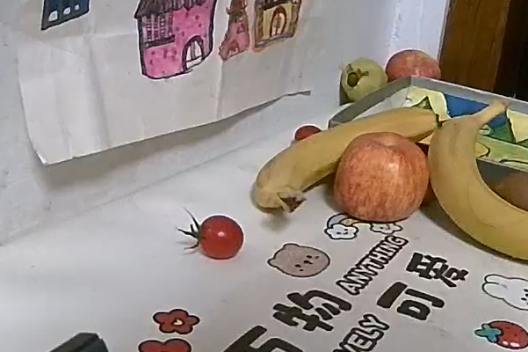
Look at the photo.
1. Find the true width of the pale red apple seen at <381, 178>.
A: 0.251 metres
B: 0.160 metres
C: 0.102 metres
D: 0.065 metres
D
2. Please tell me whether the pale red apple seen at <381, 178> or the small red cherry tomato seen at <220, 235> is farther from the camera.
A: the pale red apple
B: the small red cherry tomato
A
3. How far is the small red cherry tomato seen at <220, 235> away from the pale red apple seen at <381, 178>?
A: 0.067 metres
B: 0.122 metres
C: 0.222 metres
B
